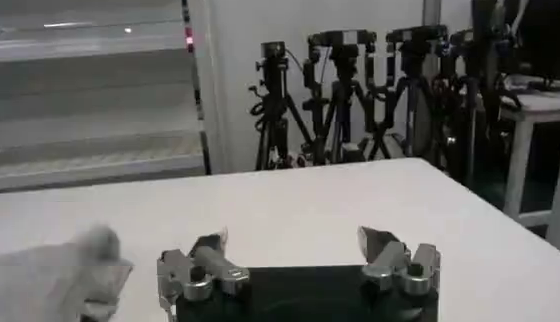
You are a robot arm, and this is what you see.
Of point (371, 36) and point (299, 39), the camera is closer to point (371, 36).
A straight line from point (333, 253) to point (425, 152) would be 0.98 meters long.
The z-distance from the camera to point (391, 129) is 1.49 meters.
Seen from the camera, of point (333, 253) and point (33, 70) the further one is point (33, 70).
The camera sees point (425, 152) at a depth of 1.24 meters.
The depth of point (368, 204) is 0.52 meters.
